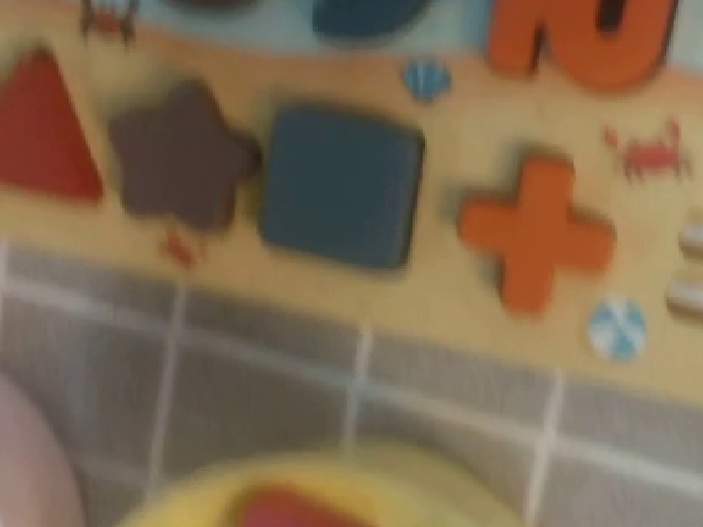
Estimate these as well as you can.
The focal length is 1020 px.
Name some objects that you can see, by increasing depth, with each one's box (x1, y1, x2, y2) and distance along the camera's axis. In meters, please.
orange plus sign: [459, 154, 615, 313], 0.229 m
dark blue square block: [261, 105, 425, 269], 0.238 m
dark star block: [110, 81, 261, 232], 0.245 m

